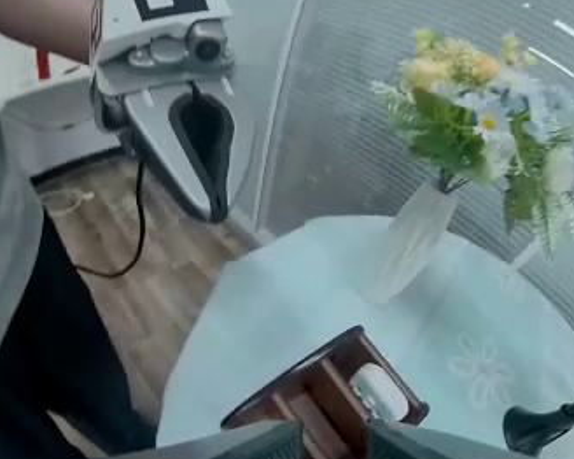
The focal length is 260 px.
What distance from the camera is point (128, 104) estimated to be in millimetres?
169

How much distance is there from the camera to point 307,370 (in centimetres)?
20.1

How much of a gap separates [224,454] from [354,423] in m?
0.157

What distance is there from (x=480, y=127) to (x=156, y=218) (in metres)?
1.686

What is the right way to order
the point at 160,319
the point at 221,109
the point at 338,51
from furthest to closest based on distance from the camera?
the point at 160,319 → the point at 338,51 → the point at 221,109

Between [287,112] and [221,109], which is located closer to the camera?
[221,109]

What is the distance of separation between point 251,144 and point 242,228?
141.5 centimetres

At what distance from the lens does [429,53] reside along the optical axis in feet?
0.861

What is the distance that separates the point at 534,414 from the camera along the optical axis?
0.230 m

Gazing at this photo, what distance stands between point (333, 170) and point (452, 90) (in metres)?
0.895

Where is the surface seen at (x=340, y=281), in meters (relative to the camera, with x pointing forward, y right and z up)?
(0.437, 0.090, -0.087)

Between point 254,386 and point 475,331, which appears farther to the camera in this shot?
point 475,331

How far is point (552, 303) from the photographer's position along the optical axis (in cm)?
52.2

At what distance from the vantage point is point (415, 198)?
1.035ft

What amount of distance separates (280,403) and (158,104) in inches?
9.63

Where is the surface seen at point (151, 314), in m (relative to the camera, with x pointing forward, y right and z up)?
(1.092, -0.611, -0.349)

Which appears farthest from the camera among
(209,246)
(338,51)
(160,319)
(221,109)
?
(209,246)

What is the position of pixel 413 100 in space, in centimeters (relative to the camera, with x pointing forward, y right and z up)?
(20.8, 10.4, 11.5)

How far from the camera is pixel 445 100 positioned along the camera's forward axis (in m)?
0.180

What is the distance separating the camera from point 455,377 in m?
0.313

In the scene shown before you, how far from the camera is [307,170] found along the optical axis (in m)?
1.156

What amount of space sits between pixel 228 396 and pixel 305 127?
1033 millimetres

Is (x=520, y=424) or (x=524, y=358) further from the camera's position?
(x=524, y=358)
